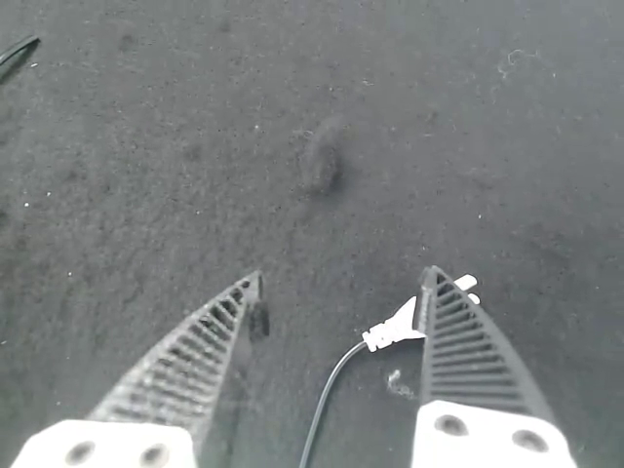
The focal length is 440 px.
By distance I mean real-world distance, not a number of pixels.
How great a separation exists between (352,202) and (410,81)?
8.3 centimetres

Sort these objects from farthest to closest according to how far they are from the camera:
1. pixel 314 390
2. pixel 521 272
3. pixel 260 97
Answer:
pixel 260 97 → pixel 521 272 → pixel 314 390

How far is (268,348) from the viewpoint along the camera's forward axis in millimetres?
191

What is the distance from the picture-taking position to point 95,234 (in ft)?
0.687

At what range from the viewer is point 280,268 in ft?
0.673

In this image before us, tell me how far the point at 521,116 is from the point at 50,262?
24.8 cm

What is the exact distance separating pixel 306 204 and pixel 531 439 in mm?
152

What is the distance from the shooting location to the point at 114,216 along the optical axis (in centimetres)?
21.3

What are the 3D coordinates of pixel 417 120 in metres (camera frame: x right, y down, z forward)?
(0.060, -0.058, 0.239)

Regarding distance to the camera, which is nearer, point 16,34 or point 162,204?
point 162,204

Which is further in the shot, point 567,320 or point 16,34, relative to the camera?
point 16,34

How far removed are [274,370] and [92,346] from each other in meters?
0.079

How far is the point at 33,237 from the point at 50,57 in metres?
0.110

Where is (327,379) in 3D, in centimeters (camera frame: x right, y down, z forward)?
(0.9, 6.4, 18.7)

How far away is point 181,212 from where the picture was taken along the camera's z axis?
215mm

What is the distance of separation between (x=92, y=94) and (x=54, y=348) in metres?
0.134

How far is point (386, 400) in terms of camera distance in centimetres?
18.4

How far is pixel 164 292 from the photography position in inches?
7.86

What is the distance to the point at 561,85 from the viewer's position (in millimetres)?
249

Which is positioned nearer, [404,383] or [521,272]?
[404,383]

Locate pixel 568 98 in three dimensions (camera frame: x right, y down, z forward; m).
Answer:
(0.145, -0.071, 0.245)

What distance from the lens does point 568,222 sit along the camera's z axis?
0.712ft

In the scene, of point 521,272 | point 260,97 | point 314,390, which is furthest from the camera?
point 260,97
